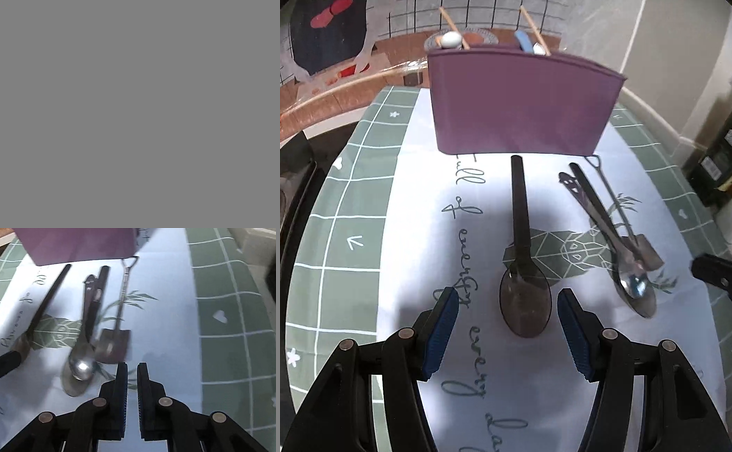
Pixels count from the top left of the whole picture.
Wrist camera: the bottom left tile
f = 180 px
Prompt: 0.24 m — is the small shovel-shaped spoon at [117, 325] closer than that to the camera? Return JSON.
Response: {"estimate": true}

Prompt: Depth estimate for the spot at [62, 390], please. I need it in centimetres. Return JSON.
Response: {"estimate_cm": 16.1}

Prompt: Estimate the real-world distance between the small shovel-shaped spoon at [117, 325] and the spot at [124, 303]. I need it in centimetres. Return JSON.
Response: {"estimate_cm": 2.9}

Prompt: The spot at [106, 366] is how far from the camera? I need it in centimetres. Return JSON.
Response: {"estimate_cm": 16.8}

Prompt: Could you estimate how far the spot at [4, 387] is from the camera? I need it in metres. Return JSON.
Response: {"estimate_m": 0.165}

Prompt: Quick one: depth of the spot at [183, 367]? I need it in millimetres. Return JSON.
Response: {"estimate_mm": 159}

